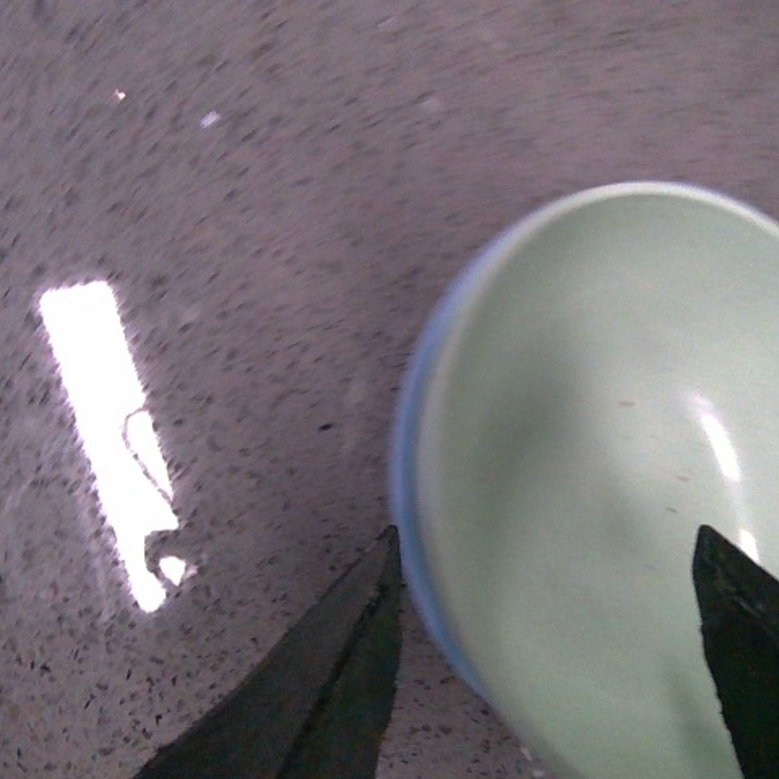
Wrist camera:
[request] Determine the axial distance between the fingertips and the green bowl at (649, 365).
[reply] around 10.3cm
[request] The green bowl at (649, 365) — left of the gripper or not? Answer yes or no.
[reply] no
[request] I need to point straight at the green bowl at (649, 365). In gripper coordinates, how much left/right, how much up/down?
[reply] 4.4cm to the right; 2.2cm down
